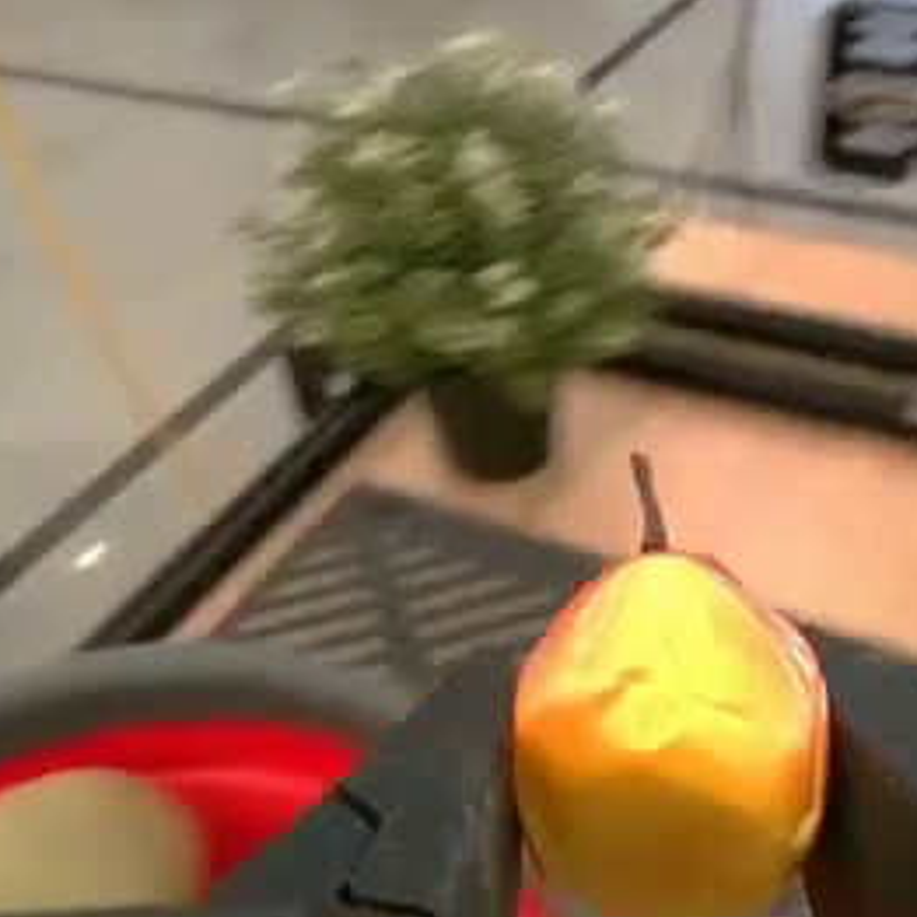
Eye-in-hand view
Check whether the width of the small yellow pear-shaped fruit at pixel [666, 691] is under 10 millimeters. Nope
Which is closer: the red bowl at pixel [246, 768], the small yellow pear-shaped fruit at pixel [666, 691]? small yellow pear-shaped fruit
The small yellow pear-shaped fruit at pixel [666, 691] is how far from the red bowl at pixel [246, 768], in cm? 17.2
